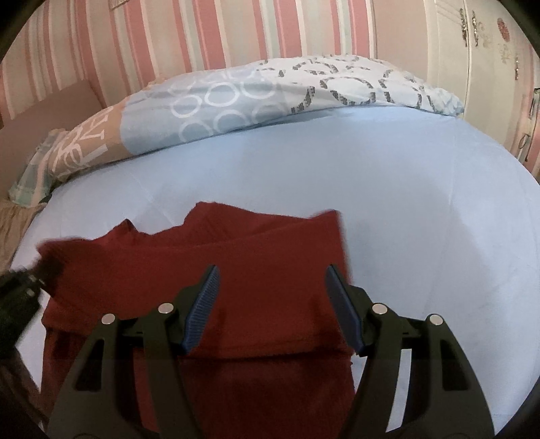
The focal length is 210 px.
Of the two, the spot at <224, 279> and the spot at <372, 145>, the one nearest the camera is the spot at <224, 279>.
Measured point to point, the spot at <422, 266> and the spot at <307, 182> are 20.6 cm apart.
The camera's distance to the spot at <296, 309> comes out to 15.4 cm.
From where the picture was taken, the spot at <417, 278> is about 17.6 cm away.
